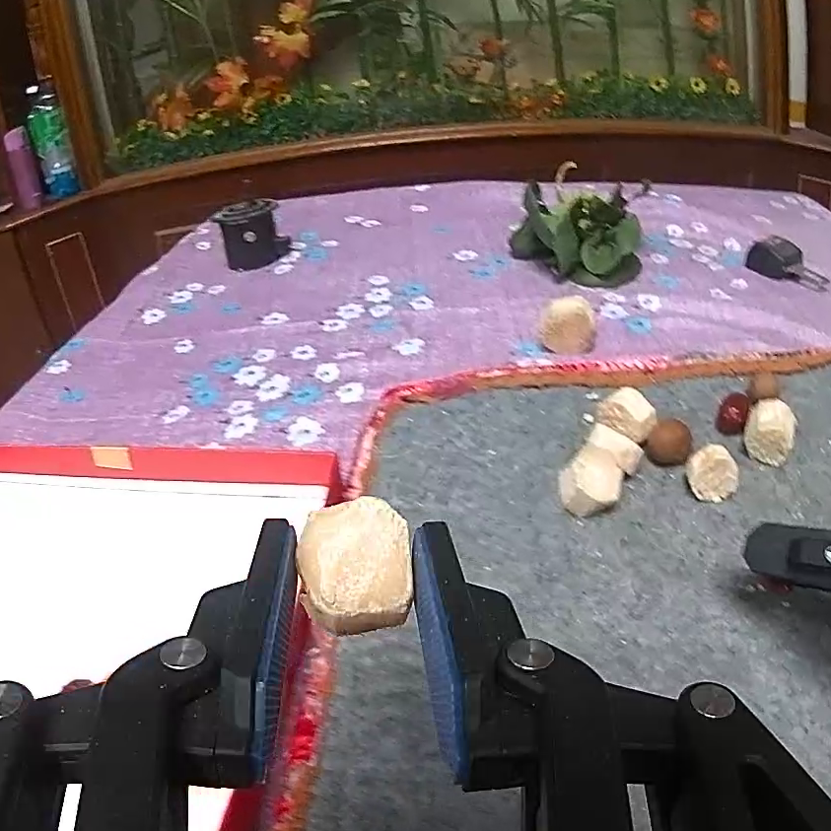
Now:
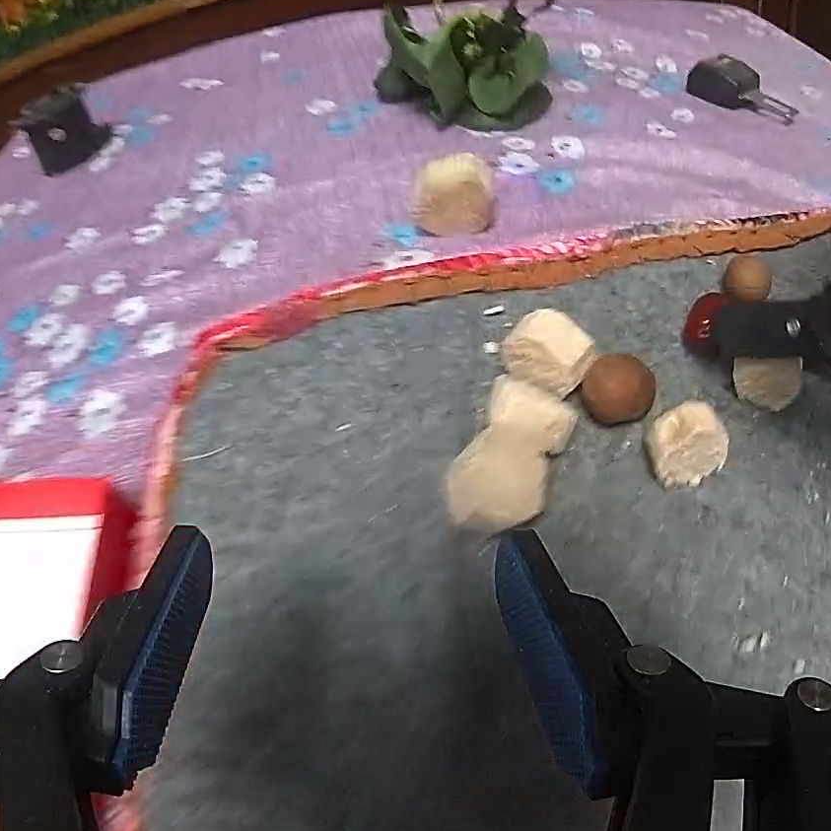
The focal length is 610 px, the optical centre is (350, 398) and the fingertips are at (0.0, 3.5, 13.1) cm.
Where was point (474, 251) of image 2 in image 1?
[580, 361]
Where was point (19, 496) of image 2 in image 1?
[256, 463]
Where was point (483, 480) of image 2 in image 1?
[583, 473]
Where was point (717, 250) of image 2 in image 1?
[745, 372]
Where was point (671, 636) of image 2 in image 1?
[698, 580]
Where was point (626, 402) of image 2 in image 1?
[674, 446]
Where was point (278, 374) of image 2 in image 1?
[447, 416]
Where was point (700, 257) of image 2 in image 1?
[733, 376]
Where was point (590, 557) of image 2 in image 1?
[647, 533]
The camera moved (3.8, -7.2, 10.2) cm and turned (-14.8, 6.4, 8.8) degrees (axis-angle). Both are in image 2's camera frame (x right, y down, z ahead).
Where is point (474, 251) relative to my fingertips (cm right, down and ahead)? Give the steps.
Same point in image 1: (580, 361)
Lens distortion: small
Corrected for the turn = (580, 361) rotated by (14.8, -6.4, -8.8) degrees = (495, 170)
Parallax in y = 170 - 251 = -81 px
Pixels from centre = 170 - 398 = -228 px
Depth = (focal length * move down - pixels from centre * move ahead) / parallax = (610 * (-7.2) - (-228) * 10.2) / (-81) = (-4392 - (-2325.6)) / (-81) = -2066.4 / (-81) = 25.5 cm
Right of the camera: about 5.4 cm
Down from the camera: about -6.3 cm
Offset = (right, down, depth) - fingertips = (5.4, -6.3, 25.5) - (0.0, 3.5, 13.1) = (5.4, -9.8, 12.4) cm
Between the fingers? no
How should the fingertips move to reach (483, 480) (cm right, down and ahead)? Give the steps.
Same point in image 1: (583, 473)
Lens distortion: small
Corrected for the turn = (583, 473) rotated by (14.8, -6.4, -8.8) degrees = (506, 285)
Parallax in y = 285 - 480 = -195 px
Pixels from centre = 285 - 398 = -113 px
Depth = (focal length * move down - pixels from centre * move ahead) / parallax = (610 * (-7.2) - (-113) * 10.2) / (-195) = (-4392 - (-1152.6)) / (-195) = -3239.4 / (-195) = 16.6 cm
Right of the camera = (x - centre x) * depth / focal length = (483 - 350) * 16.6 / 610 = 3.6 cm
Down from the camera = (y - centre y) * depth / focal length = (480 - 398) * 16.6 / 610 = 2.2 cm
Offset = (right, down, depth) - fingertips = (3.6, 2.2, 16.6) - (0.0, 3.5, 13.1) = (3.6, -1.3, 3.5) cm
Between the fingers? no
